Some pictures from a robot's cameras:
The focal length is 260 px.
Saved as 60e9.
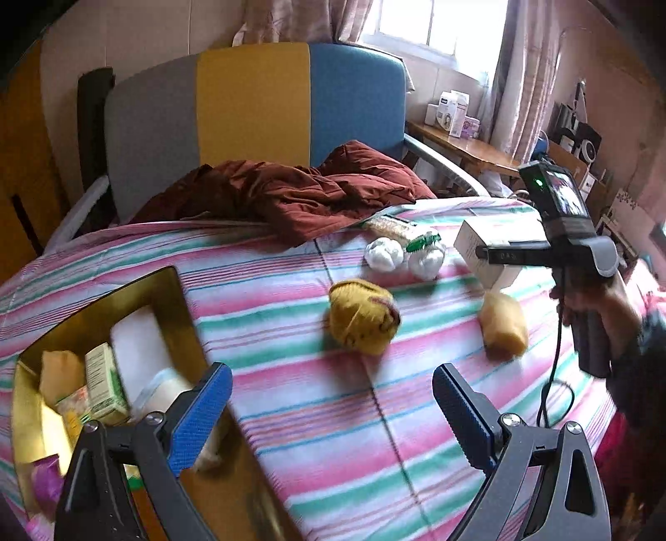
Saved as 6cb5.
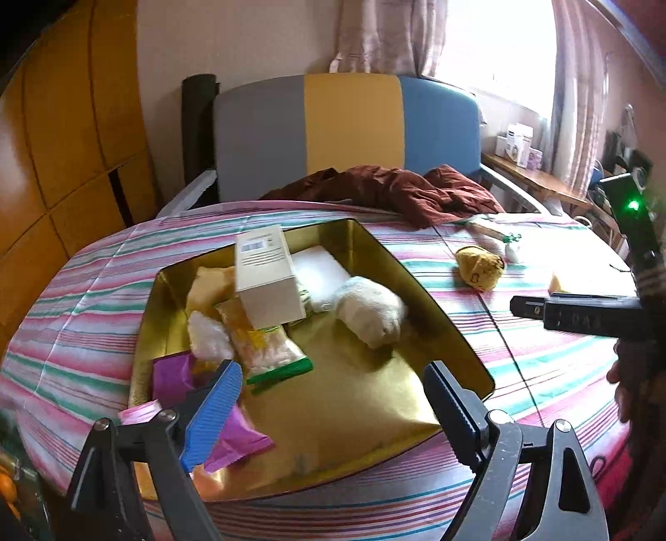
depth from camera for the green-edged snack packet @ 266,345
22.3 cm
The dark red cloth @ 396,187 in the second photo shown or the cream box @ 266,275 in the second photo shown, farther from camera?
the dark red cloth
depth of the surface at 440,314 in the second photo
20.8 cm
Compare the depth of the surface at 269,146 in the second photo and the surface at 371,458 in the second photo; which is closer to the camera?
the surface at 371,458 in the second photo
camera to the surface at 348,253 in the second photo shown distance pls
36.0 cm
